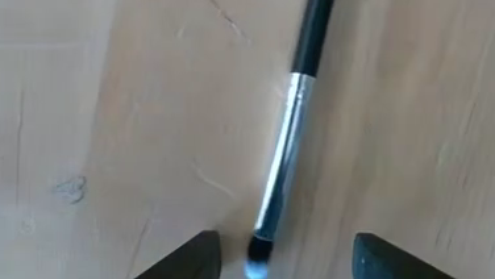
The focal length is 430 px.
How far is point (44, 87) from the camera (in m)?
0.09
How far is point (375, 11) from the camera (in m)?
0.09
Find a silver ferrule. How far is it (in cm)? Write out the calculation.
Location: (279, 180)
Edges: (265, 238), (304, 74)
Apparent size = sqrt((304 - 265)^2 + (238 - 74)^2) = 169 px
True size: about 3.8 cm
Depth = focal length * true size / apparent size = 430 * 3.8 / 169 = 9.7 cm
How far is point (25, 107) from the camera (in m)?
0.09
